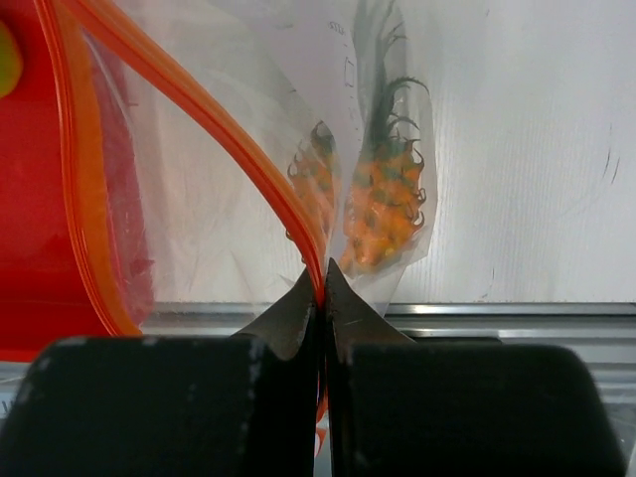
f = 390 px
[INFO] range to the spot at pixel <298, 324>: 9.6 cm
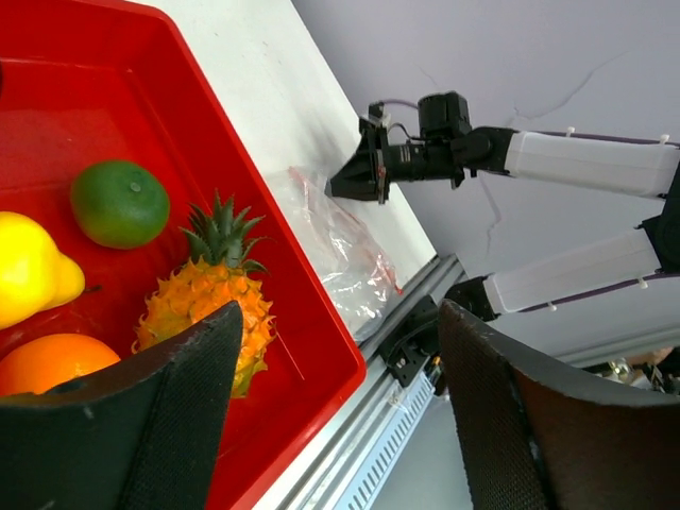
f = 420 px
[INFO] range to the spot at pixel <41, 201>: 33.3 cm
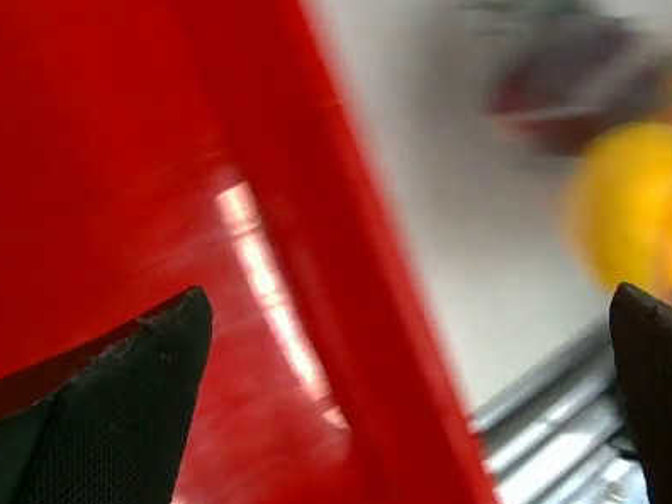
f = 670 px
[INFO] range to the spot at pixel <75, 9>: 30.2 cm
